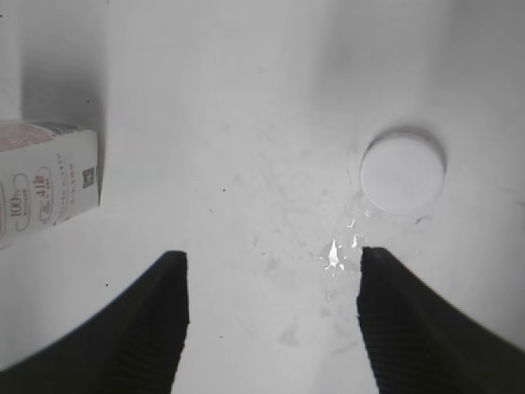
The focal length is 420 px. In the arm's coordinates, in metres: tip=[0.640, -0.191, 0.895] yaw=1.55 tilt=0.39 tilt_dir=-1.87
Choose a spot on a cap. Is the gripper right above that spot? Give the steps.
Cap: pixel (401, 171)
Where the gripper would land: (348, 175)
Error right in the image ≈ 0.026 m
Error up in the image ≈ 0.006 m
Image right, in the arm's axes = (cos(yaw), sin(yaw)) = (cos(1.55), sin(1.55)) = (0.021, 1.000)
Image up, in the arm's axes = (-sin(yaw), cos(yaw)) = (-1.000, 0.021)
Move = error right × image right + error up × image up = 0.026 × (0.021, 1.000) + 0.006 × (-1.000, 0.021) = (-0.005, 0.026) m
Goal = tip + move = (0.640, -0.191) + (-0.005, 0.026) = (0.635, -0.165) m
Distance to move = √((-0.005)² + 0.026²) = 0.026 m
Lined up (within 0.02 m)? 0.026 ≥ 0.02, so no
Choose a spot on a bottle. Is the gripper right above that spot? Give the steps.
Bottle: pixel (43, 178)
Where the gripper would land: (348, 175)
Error right in the image ≈ -0.148 m
Error up in the image ≈ -0.001 m
Image right, in the arm's axes = (cos(yaw), sin(yaw)) = (cos(1.55), sin(1.55)) = (0.021, 1.000)
Image up, in the arm's axes = (-sin(yaw), cos(yaw)) = (-1.000, 0.021)
Move = error right × image right + error up × image up = -0.148 × (0.021, 1.000) + (-0.001) × (-1.000, 0.021) = (-0.002, -0.148) m
Goal = tip + move = (0.640, -0.191) + (-0.002, -0.148) = (0.638, -0.339) m
Distance to move = √((-0.002)² + (-0.148)²) = 0.148 m
Lined up (within 0.02 m)? 0.148 ≥ 0.02, so no
